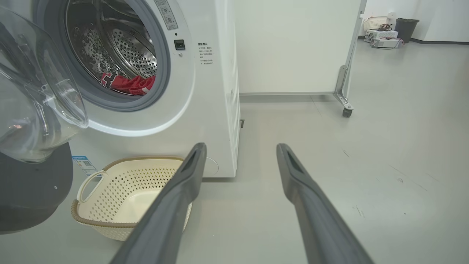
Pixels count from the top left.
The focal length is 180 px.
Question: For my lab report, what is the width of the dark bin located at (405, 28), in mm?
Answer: 215 mm

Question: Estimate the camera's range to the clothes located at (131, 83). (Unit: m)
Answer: 0.525 m

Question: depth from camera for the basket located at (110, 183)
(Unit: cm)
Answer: 53.5 cm

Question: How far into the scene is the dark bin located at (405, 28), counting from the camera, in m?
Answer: 1.943 m

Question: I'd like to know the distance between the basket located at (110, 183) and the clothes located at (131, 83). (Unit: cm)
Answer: 30.6 cm

